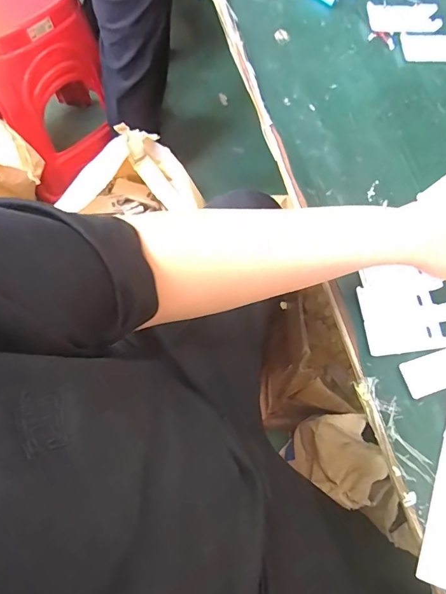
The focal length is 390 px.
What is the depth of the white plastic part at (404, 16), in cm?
55.7
